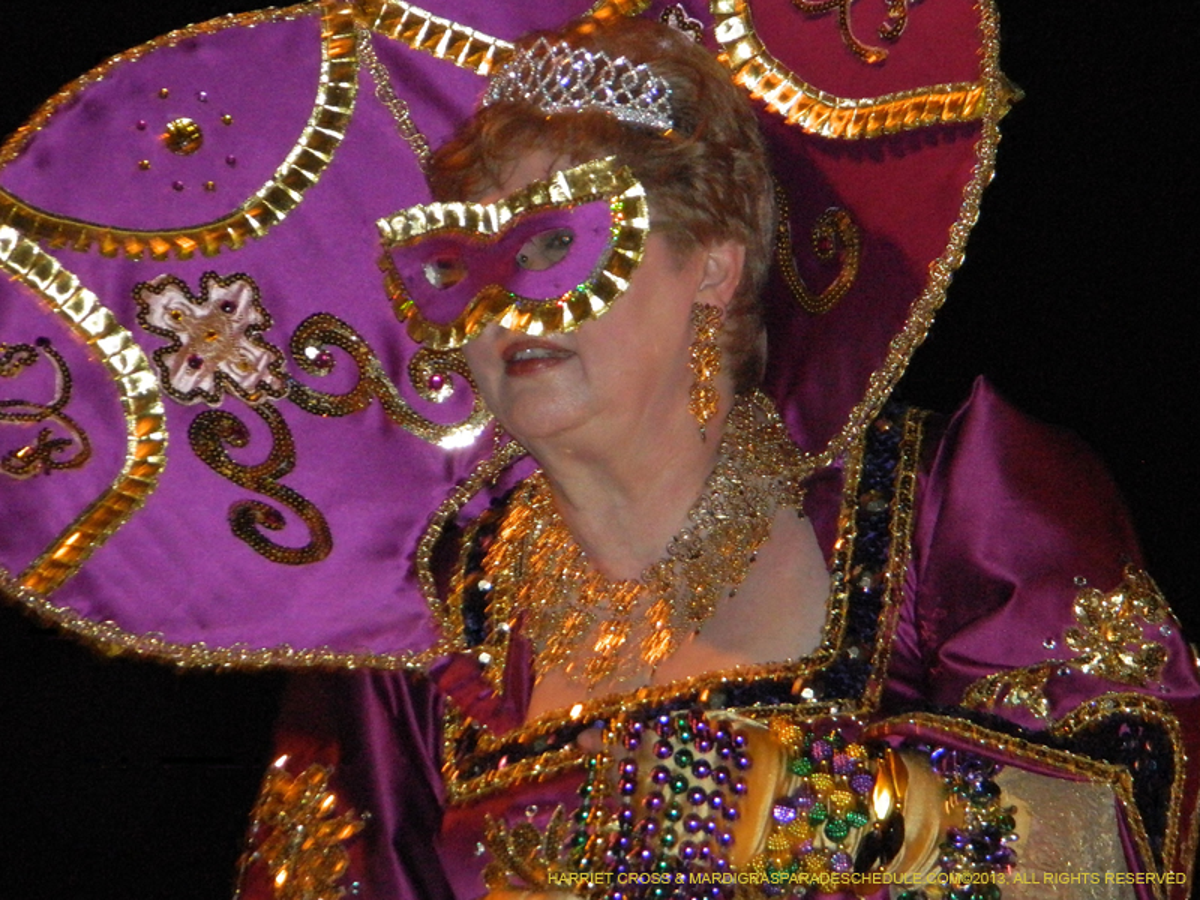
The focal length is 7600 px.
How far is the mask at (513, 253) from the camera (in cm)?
449.7
